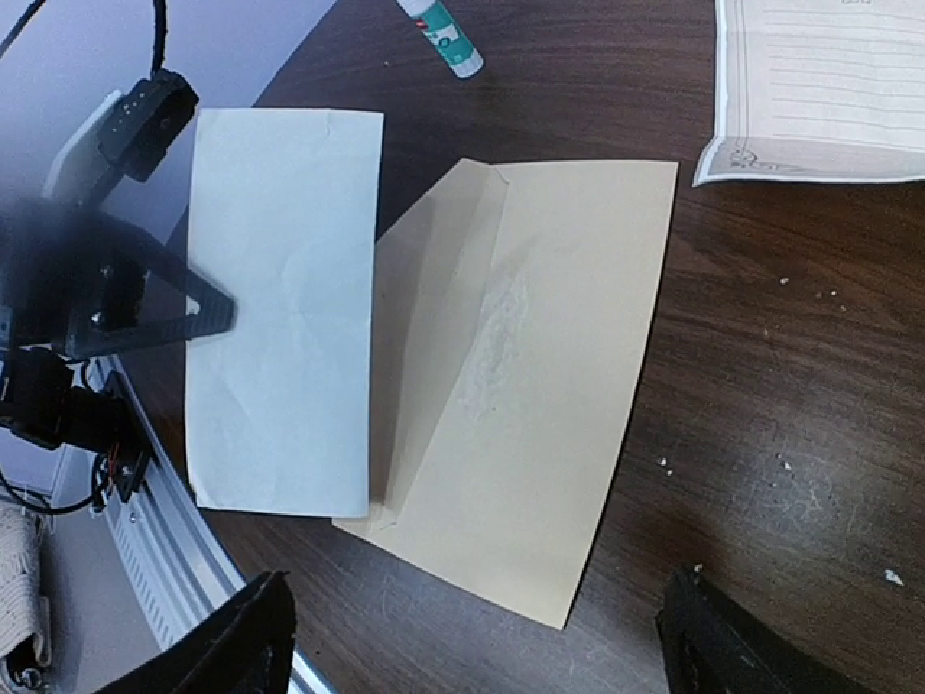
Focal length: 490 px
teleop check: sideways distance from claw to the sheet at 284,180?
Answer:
8.4 cm left
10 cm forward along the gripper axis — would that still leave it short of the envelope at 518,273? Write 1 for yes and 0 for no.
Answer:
1
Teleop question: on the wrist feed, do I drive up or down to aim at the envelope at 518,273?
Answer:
up
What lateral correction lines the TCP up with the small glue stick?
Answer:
2.9 cm left
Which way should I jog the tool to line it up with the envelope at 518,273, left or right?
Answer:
right
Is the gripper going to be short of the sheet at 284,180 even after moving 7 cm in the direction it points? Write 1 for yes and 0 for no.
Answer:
1
